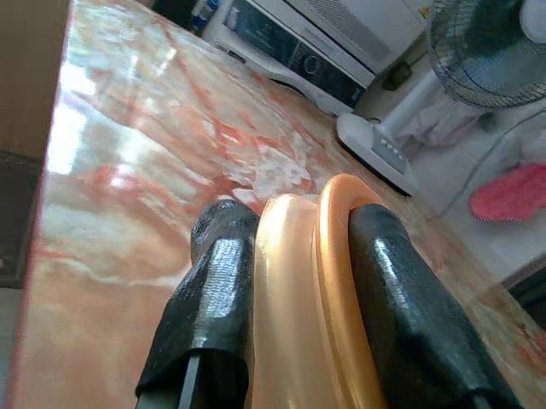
The camera's distance to pixel (43,202) is greater than its distance to pixel (364,272) by 13.1cm.
The depth of pixel (509,155) is 90.0cm.
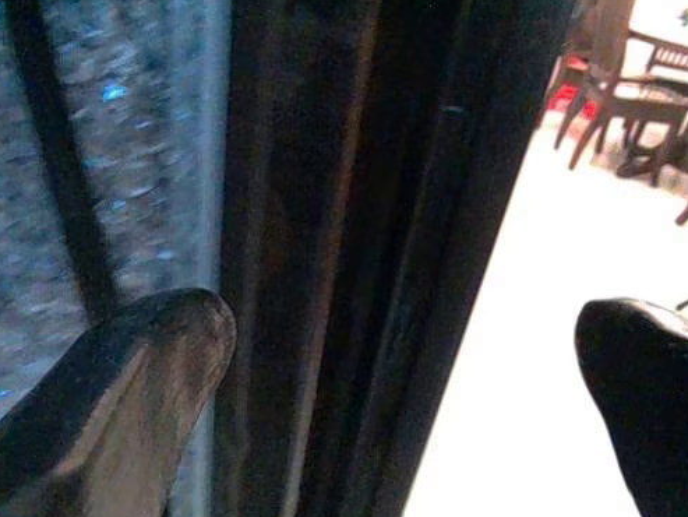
The camera's distance to pixel (144,232) is greater than its distance to pixel (46,419) by 6.5cm.
The depth of pixel (7,350) is 13.1cm.
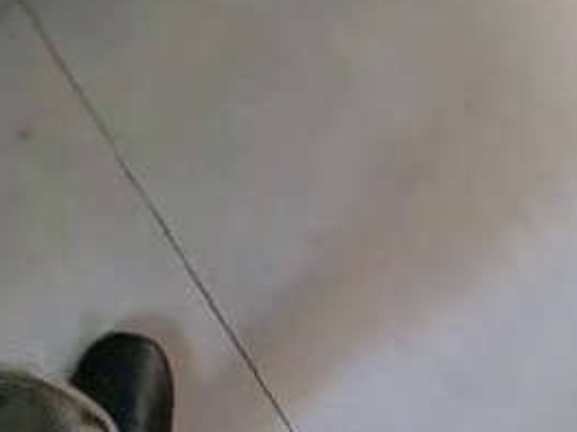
The depth of pixel (404,378) is 63.0cm.
